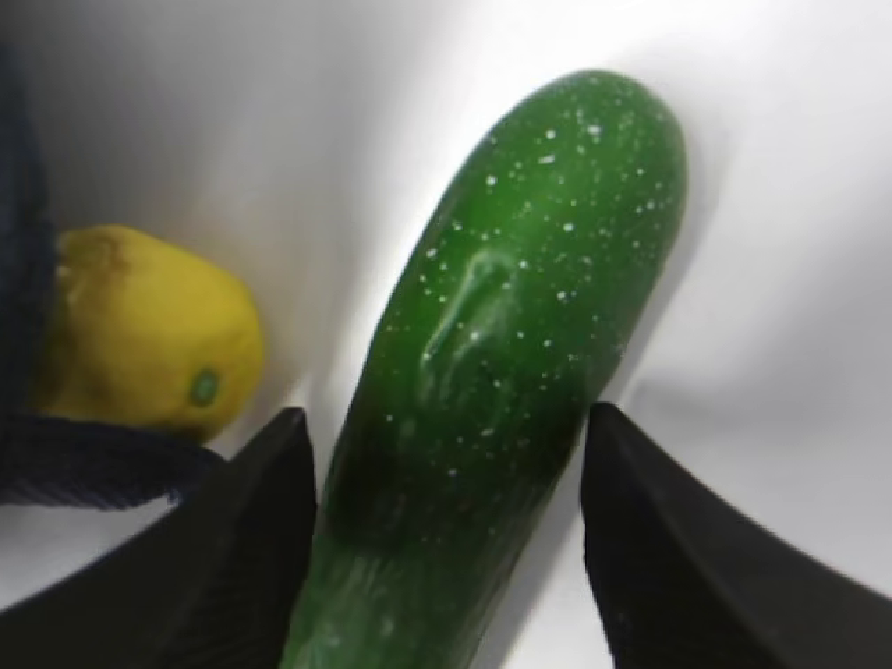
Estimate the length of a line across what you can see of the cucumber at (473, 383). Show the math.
Physical size ≈ 4.1 cm
Endpoints: (373, 333), (578, 435)
Apparent size = √((578 − 373)² + (435 − 333)²) = 229 px
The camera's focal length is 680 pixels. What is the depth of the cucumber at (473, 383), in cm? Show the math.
Distance = focal length × physical size ÷ apparent size = 680 × 4.1 ÷ 229 = 12.2 cm
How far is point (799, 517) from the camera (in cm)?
14.0
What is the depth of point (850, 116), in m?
0.131
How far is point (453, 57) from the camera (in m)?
0.155
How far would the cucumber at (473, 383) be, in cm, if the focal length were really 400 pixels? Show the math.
Distance = focal length × physical size ÷ apparent size = 400 × 4.1 ÷ 229 = 7.2 cm
